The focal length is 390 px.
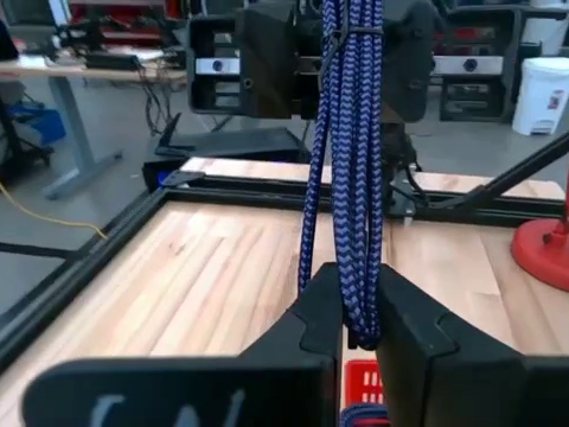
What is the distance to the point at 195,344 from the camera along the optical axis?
1.407 feet

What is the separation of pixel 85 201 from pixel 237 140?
1.644 m

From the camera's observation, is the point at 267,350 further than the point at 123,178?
No

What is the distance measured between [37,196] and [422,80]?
3010 mm

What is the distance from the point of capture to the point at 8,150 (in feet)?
9.323

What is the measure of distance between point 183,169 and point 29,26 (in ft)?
15.253

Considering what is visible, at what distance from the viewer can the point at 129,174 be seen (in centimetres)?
293.9

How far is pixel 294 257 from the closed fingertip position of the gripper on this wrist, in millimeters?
444

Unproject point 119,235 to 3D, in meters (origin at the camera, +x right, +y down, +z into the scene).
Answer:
(-0.245, 0.033, 0.598)

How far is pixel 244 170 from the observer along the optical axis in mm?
787

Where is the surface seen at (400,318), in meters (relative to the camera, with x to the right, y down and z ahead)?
(0.022, 0.020, 0.071)

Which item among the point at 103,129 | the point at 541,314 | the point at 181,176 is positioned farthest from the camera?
the point at 103,129

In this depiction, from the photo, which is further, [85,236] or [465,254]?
[85,236]

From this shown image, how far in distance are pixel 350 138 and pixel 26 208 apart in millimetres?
2914

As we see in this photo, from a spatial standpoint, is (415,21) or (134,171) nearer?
(415,21)

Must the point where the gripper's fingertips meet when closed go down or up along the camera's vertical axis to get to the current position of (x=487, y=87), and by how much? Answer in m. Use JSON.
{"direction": "up", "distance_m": 0.086}

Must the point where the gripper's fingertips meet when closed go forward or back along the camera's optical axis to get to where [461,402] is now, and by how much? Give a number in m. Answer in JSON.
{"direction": "back", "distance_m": 0.061}

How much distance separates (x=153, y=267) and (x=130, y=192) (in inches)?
91.25

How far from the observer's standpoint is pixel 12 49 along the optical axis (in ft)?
7.637

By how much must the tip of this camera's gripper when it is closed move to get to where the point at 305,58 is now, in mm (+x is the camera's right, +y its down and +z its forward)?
(-9, -106, 106)

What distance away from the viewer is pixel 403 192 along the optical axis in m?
0.623

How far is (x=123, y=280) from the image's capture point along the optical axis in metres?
0.529

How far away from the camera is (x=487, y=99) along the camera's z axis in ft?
0.632

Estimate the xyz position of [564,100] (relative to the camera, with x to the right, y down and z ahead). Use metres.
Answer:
(2.515, -1.021, 3.196)

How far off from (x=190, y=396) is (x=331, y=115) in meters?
0.080

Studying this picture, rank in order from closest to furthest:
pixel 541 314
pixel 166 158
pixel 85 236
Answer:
pixel 541 314 → pixel 166 158 → pixel 85 236

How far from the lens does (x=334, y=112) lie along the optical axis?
0.325ft
